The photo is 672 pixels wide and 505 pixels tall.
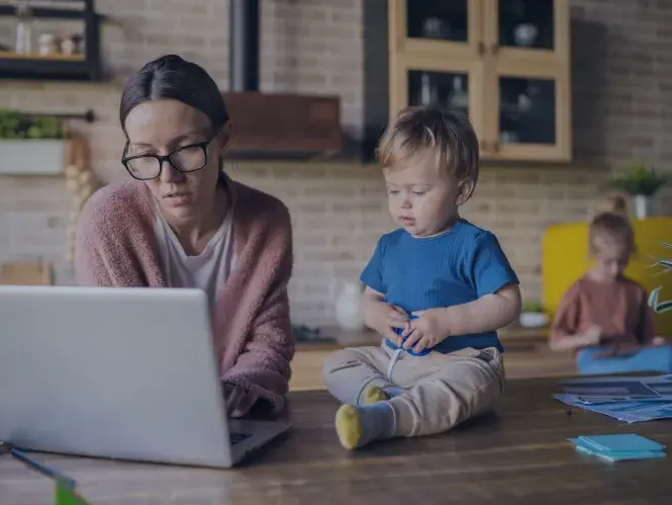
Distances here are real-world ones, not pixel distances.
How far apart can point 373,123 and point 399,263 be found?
234 centimetres

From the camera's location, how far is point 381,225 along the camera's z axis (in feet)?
12.1

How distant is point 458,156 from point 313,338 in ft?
6.51

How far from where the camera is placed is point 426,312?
1234mm

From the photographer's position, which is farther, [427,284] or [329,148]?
[329,148]

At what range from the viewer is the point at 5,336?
89 cm

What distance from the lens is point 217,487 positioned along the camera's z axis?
2.69 feet

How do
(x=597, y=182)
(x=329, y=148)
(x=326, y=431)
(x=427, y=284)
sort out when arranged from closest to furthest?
(x=326, y=431) → (x=427, y=284) → (x=329, y=148) → (x=597, y=182)

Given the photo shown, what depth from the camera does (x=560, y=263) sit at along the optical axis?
371cm

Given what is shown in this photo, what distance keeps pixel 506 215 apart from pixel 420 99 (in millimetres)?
794

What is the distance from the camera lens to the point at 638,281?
331cm

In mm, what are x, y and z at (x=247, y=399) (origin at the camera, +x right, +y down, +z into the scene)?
(-134, 221, 1178)

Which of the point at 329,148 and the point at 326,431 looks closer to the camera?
the point at 326,431

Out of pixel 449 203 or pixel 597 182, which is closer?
pixel 449 203

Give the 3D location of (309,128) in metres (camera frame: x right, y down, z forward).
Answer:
(-0.11, -0.51, 3.21)

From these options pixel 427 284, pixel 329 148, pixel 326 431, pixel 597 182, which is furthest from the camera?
pixel 597 182

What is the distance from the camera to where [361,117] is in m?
3.62

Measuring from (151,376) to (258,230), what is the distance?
2.18ft

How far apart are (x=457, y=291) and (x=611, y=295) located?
1.97 m

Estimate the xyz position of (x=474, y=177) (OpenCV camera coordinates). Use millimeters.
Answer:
(238, -129, 1352)

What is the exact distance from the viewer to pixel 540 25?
363cm

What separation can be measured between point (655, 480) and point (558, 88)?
3012 mm

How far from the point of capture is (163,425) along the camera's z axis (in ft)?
2.89
